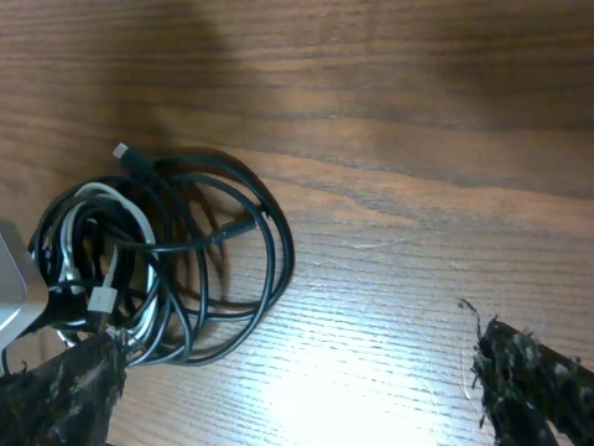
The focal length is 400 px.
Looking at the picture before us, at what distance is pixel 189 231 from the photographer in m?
0.23

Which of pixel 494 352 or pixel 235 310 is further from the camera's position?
pixel 235 310

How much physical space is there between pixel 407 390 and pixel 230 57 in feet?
0.66

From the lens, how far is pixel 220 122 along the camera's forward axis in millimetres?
229

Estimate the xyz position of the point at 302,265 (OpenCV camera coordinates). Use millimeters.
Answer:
(3, 23, 219)

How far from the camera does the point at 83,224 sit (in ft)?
0.81

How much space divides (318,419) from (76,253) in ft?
0.58

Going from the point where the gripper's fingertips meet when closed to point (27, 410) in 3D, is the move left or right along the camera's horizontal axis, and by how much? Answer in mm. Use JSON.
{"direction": "left", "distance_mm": 41}

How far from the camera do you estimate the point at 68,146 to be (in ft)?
0.87

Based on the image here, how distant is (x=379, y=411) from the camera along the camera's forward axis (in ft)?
0.69

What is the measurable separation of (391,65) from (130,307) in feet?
0.67

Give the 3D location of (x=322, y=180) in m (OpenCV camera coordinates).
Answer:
(0.013, -0.022, 0.212)

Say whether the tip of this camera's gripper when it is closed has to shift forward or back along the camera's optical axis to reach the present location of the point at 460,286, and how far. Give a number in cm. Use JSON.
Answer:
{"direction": "forward", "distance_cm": 9.9}

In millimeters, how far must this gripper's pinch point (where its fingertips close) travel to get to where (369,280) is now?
120

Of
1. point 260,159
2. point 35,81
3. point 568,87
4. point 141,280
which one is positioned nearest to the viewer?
point 568,87

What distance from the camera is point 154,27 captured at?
238 mm

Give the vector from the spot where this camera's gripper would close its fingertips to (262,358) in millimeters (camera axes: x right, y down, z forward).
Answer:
(-17, 43, 136)

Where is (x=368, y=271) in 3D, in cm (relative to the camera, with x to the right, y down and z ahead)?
(3.6, 2.5, 20.8)

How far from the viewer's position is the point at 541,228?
7.14 inches

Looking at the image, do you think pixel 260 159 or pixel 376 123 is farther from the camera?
pixel 260 159

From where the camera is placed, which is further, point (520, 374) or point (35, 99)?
point (35, 99)

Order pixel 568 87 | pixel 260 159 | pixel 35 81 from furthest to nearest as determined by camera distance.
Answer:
pixel 35 81 → pixel 260 159 → pixel 568 87

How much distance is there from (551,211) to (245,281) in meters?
0.16

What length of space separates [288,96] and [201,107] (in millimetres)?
54

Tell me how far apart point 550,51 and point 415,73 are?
5.7cm

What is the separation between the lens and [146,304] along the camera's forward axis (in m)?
0.23

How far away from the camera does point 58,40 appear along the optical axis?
26.2 centimetres
